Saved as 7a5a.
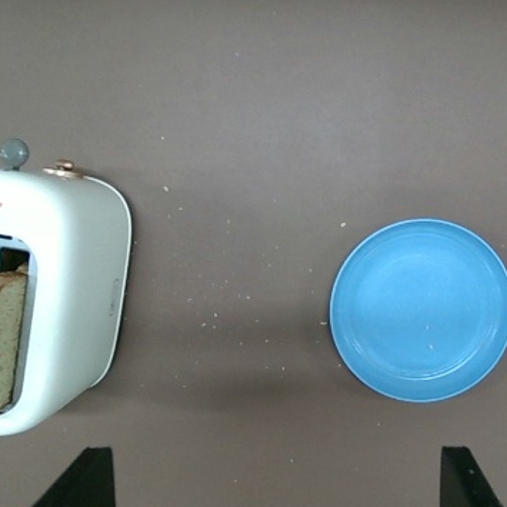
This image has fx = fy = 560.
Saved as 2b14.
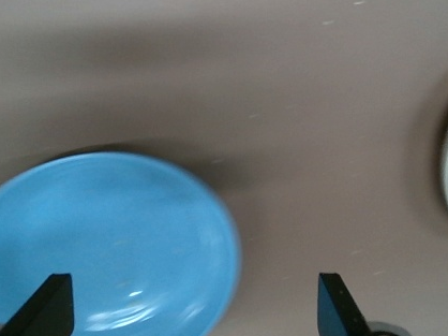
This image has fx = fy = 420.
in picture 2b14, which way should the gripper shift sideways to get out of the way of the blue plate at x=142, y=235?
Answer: Right
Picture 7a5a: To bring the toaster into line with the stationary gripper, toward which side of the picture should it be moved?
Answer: Right
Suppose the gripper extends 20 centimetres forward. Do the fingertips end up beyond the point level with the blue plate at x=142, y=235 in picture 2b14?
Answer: Yes
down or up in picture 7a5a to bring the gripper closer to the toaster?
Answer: Up
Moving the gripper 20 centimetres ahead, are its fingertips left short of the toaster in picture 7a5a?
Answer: Yes
